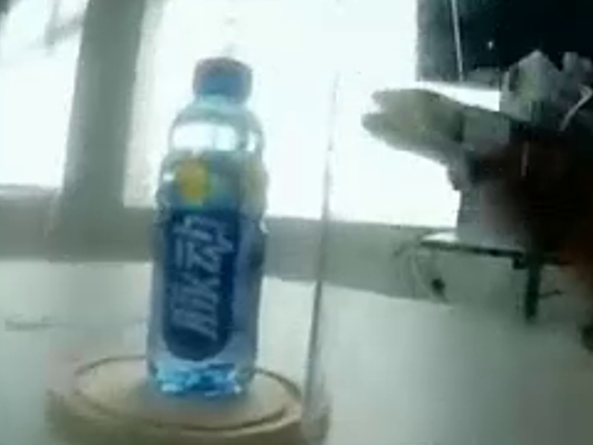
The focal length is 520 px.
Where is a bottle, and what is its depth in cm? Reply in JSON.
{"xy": [211, 189], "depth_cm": 29.9}
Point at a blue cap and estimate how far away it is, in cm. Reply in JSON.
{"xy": [218, 77], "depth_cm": 31.4}
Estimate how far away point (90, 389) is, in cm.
31.4
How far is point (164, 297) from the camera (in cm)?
31.4
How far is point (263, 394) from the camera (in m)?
0.333
